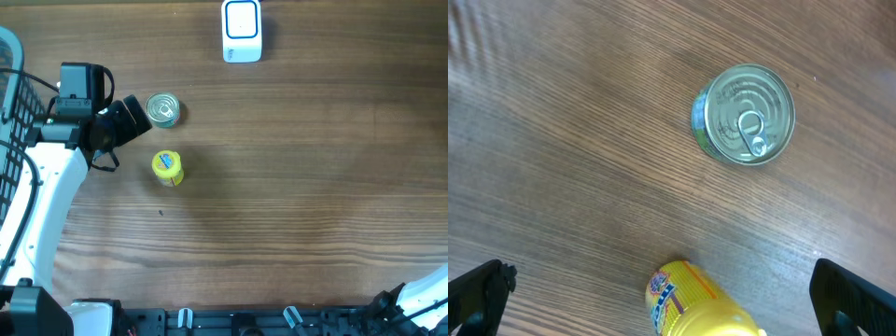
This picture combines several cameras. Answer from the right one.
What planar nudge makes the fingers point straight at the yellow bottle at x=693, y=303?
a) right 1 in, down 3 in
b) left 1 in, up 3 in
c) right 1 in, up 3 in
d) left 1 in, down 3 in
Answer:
a
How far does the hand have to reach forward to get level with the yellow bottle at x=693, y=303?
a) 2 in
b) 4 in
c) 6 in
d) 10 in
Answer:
a
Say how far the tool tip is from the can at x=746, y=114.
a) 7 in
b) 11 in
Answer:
a
